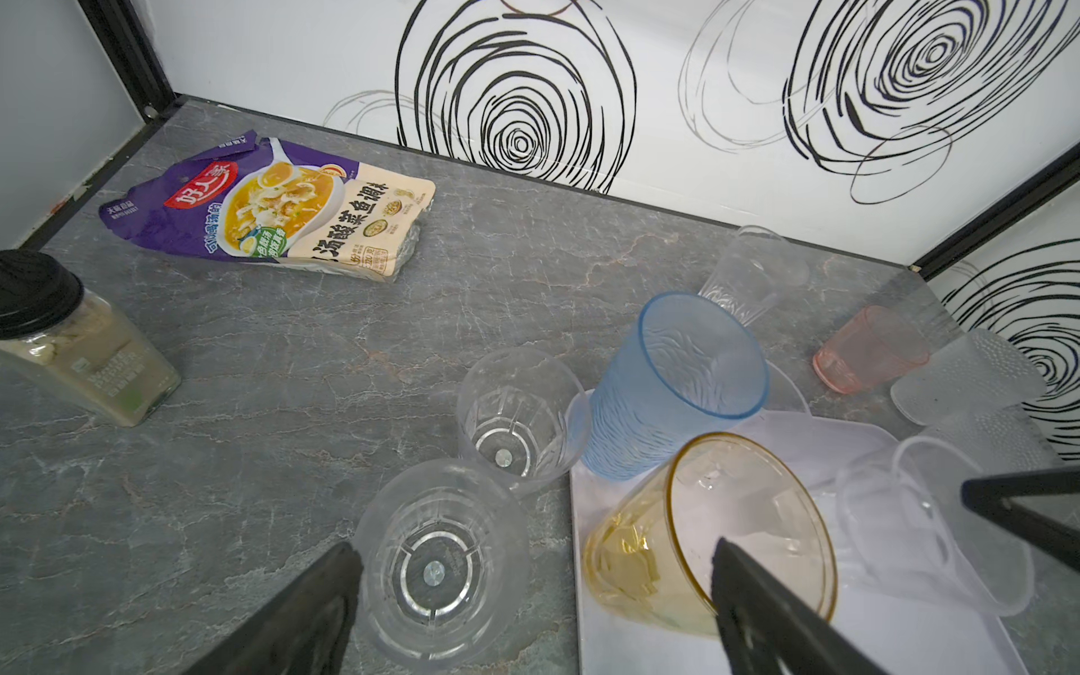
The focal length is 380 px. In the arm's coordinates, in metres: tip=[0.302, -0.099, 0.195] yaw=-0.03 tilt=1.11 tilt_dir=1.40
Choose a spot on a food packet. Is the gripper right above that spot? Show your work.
Food packet: pixel (264, 200)
Going straight down, the gripper lands at: (457, 601)
Offset right in the image ~ -0.216 m
Offset up in the image ~ 0.292 m
Image right, in the arm's axes = (cos(yaw), sin(yaw)) = (cos(-0.03), sin(-0.03)) = (1.000, -0.030)
Image up, in the arm's axes = (-sin(yaw), cos(yaw)) = (0.030, 1.000)
Move = offset right * image right + offset up * image up = -0.216 * (1.000, -0.030) + 0.292 * (0.030, 1.000) = (-0.207, 0.298) m
Target = tip + move = (0.302, -0.099) + (-0.207, 0.298) = (0.095, 0.199) m
Distance to move = sqrt((-0.207)**2 + 0.298**2) = 0.363 m
Lined up (within 0.02 m)? 0.363 >= 0.02, so no
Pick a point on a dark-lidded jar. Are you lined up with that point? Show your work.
Dark-lidded jar: pixel (133, 373)
Going straight down, the gripper lands at: (457, 601)
Offset right in the image ~ -0.214 m
Offset up in the image ~ 0.106 m
Image right, in the arm's axes = (cos(yaw), sin(yaw)) = (cos(-0.03), sin(-0.03)) = (1.000, -0.030)
Image up, in the arm's axes = (-sin(yaw), cos(yaw)) = (0.030, 1.000)
Move = offset right * image right + offset up * image up = -0.214 * (1.000, -0.030) + 0.106 * (0.030, 1.000) = (-0.211, 0.112) m
Target = tip + move = (0.302, -0.099) + (-0.211, 0.112) = (0.091, 0.013) m
Distance to move = sqrt((-0.211)**2 + 0.112**2) = 0.239 m
Lined up (within 0.02 m)? 0.239 >= 0.02, so no
